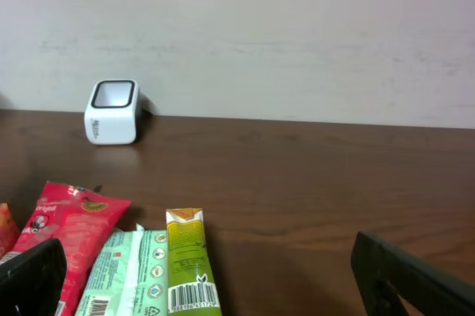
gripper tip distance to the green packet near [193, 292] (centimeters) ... 12
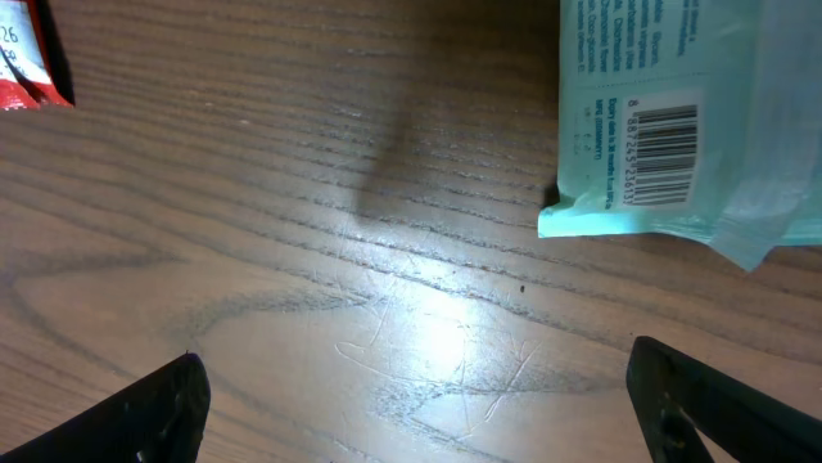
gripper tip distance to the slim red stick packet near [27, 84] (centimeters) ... 16
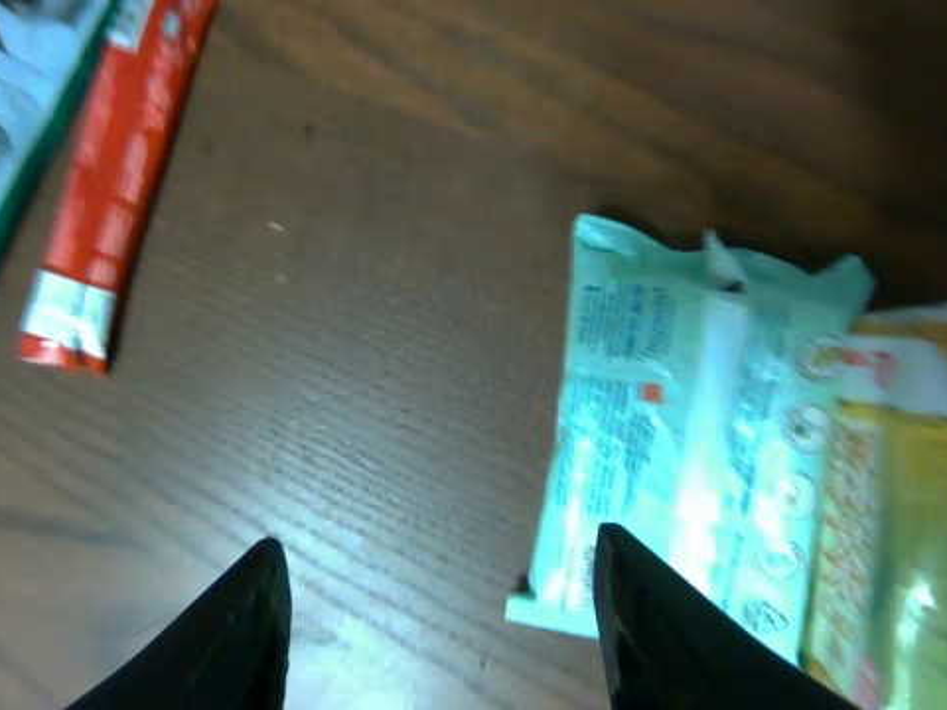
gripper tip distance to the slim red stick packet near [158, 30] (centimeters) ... 21
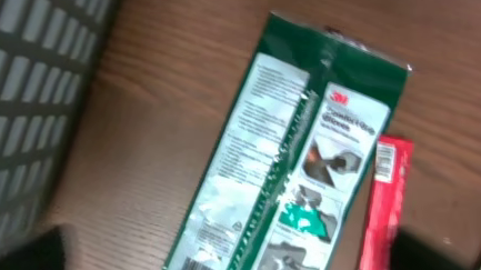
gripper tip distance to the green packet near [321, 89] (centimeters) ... 25
